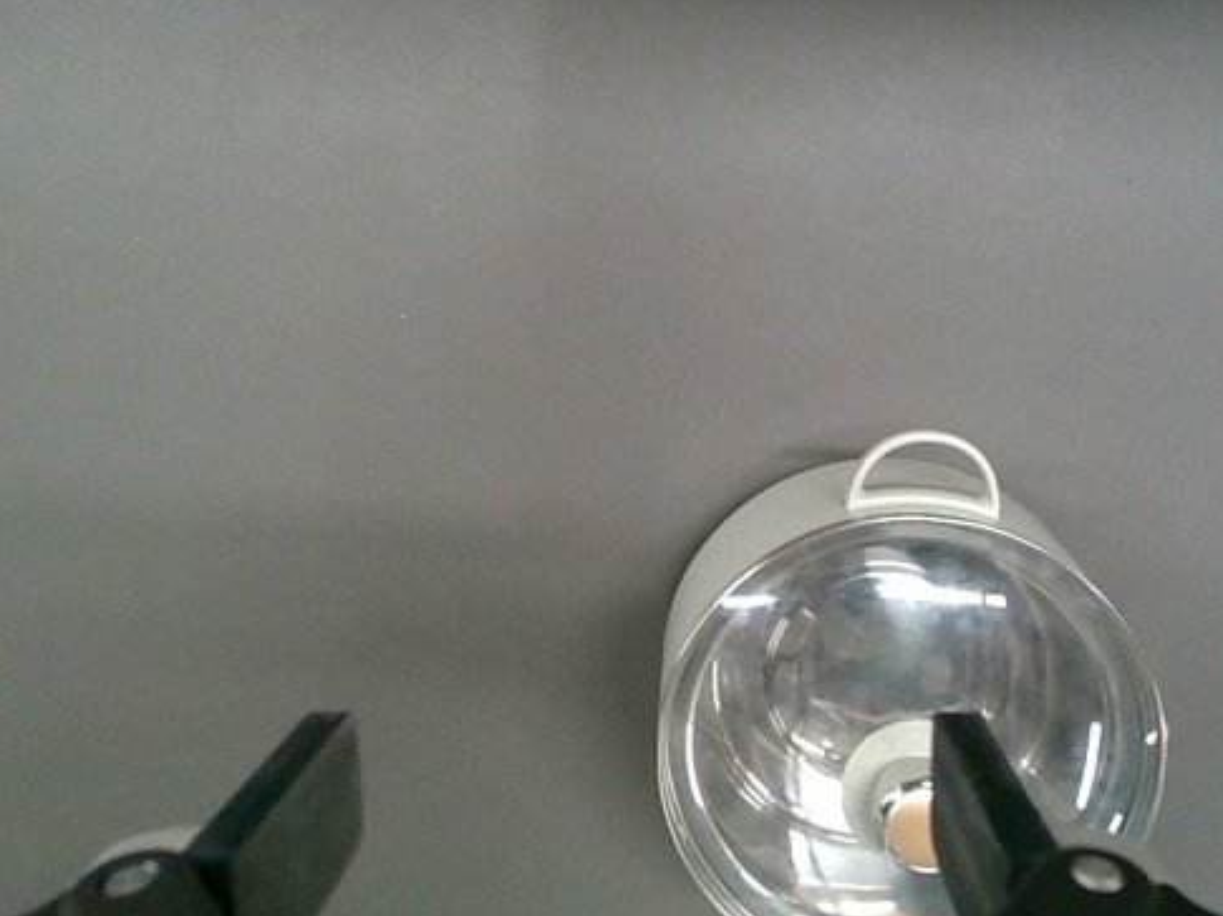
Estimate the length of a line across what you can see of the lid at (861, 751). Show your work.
Real size ≈ 23.1 cm
Edges: (687, 859), (1106, 602)
Size in the image = √((1106 - 687)² + (859 - 602)²) = 492 px
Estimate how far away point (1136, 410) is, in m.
0.568
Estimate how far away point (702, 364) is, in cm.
57.2
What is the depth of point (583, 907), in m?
0.626
